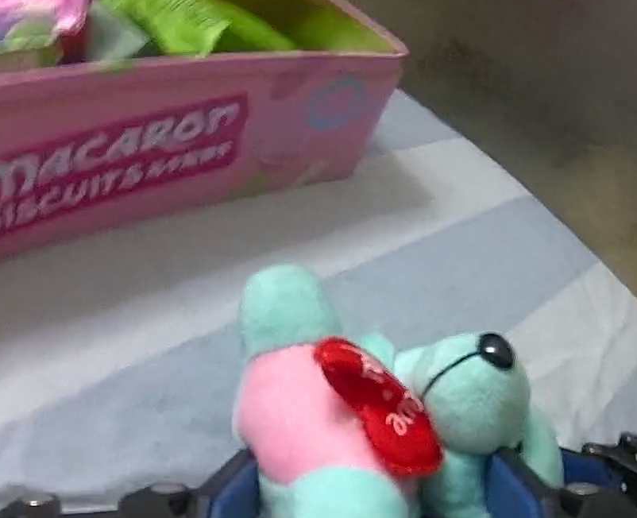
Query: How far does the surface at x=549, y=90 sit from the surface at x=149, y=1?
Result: About 35.3 centimetres.
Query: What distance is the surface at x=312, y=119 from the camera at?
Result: About 25.0 centimetres.
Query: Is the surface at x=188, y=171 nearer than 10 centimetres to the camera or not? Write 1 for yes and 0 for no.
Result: 0
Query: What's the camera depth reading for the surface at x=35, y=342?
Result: About 17.3 centimetres.
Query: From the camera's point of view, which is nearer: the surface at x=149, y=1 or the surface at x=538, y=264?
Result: The surface at x=149, y=1.
